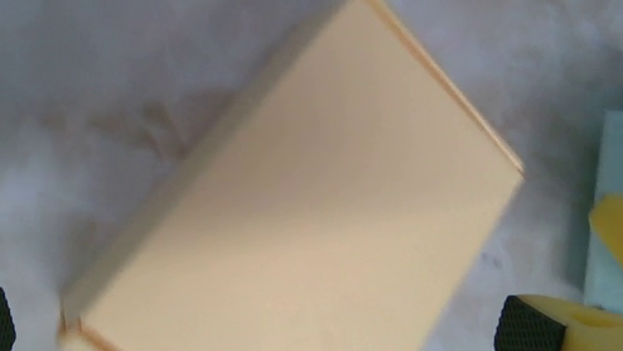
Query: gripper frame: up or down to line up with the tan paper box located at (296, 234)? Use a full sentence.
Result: In the gripper's own frame, the vertical direction toward the tan paper box located at (296, 234) is down.
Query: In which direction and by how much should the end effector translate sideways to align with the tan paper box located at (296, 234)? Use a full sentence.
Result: Laterally, the tan paper box located at (296, 234) lies away from the gripper tips by 1.4 centimetres right.
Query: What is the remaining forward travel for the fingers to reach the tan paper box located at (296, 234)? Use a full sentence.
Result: Only counting the approach direction, the tan paper box located at (296, 234) is forward of the fingertip plane by 6.2 centimetres.
